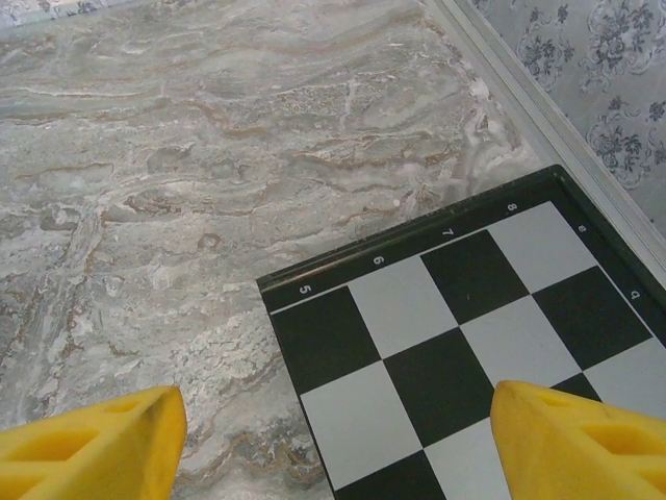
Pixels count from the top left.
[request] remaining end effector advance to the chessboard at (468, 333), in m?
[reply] 0.084 m
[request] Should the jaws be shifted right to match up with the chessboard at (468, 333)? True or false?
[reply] True
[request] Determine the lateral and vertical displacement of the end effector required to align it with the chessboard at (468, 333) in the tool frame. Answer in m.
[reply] 0.062 m to the right, 0.043 m down
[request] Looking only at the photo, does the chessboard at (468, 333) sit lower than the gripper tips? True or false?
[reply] False
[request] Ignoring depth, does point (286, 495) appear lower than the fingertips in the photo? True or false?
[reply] True
